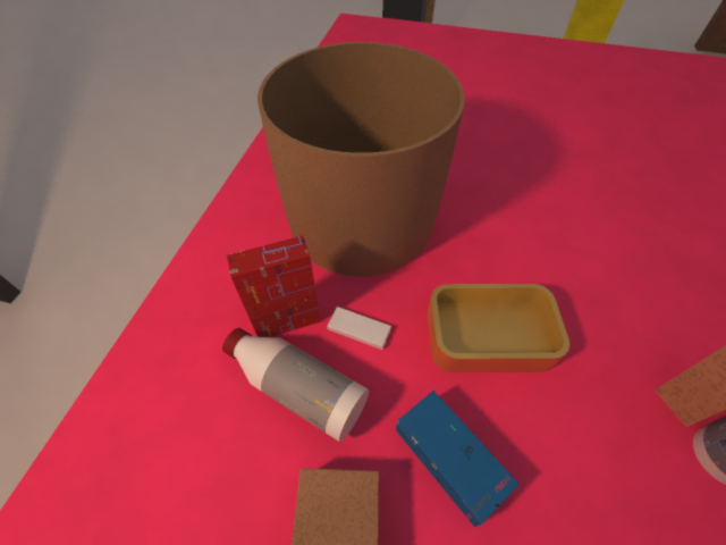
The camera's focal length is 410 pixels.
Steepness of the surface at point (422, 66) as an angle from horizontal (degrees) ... 90 degrees
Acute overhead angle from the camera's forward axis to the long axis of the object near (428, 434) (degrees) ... 39 degrees
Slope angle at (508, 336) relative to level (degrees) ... 0 degrees
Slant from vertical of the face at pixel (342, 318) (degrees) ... 90 degrees
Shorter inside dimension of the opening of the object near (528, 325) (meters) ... 0.08 m
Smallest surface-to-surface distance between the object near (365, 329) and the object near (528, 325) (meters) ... 0.04 m
